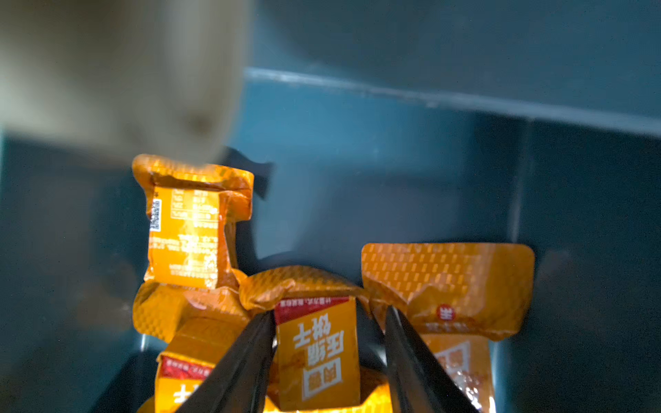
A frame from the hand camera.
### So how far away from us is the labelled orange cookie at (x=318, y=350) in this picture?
The labelled orange cookie at (x=318, y=350) sits about 9.2 cm away.

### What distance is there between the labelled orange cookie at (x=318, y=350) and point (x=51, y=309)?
Close to 10.3 cm.

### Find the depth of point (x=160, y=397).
Estimated at 8.6 cm.

